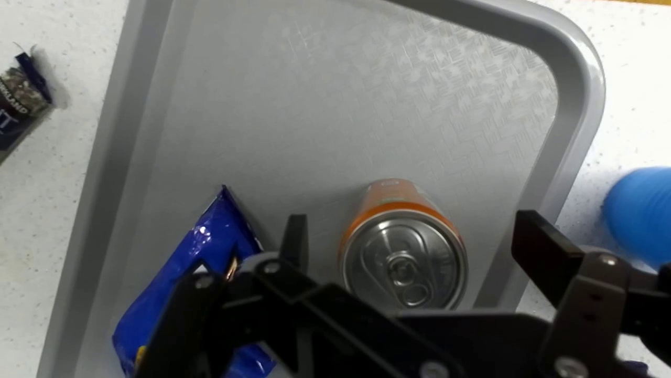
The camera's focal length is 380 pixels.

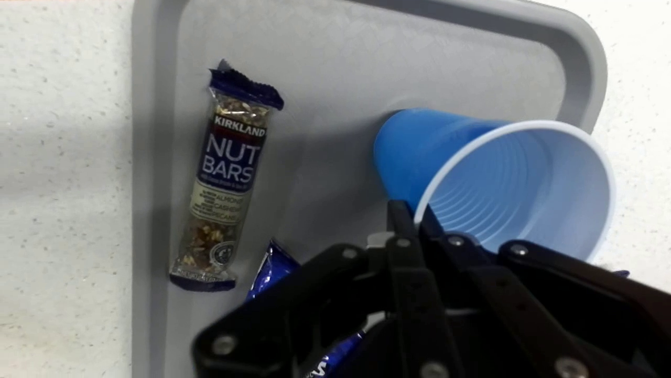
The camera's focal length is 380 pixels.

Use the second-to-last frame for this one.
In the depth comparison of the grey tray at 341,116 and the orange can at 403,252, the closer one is the orange can.
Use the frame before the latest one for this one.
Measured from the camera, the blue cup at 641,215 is 21.1 cm away.
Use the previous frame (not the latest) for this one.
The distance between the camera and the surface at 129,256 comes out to 29.0 cm.
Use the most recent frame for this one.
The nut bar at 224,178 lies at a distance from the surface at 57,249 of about 13.2 cm.
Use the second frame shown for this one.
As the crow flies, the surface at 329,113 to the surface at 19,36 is 18.2 cm.
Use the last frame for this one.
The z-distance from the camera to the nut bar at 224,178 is 24.0 cm.
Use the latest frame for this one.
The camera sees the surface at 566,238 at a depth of 18.2 cm.
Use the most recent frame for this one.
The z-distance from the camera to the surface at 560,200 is 18.4 cm.
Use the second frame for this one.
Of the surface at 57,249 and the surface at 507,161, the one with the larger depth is the surface at 57,249.
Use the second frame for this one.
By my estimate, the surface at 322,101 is 25.2 cm from the camera.
